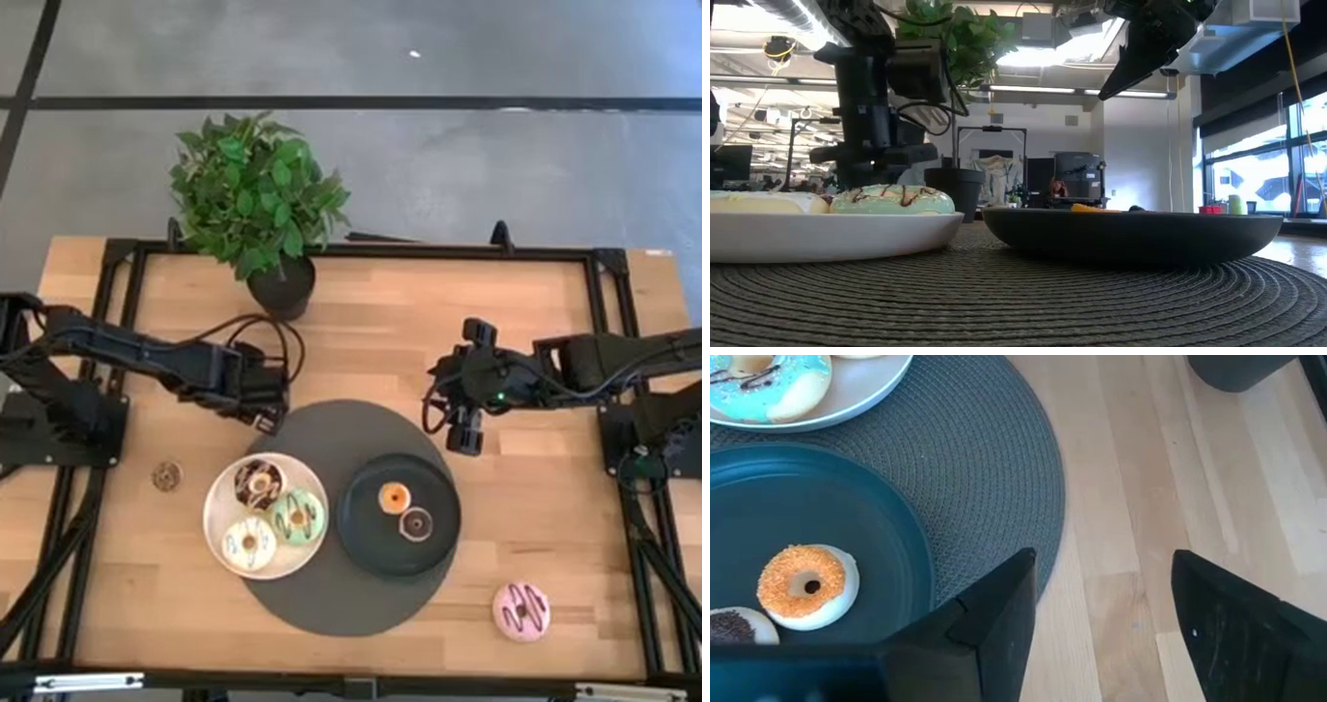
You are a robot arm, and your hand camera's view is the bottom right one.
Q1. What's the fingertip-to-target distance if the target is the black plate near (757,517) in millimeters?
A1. 246 millimetres.

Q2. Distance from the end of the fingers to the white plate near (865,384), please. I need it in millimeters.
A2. 271 millimetres.

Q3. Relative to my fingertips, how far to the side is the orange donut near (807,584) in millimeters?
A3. Left 164 millimetres.

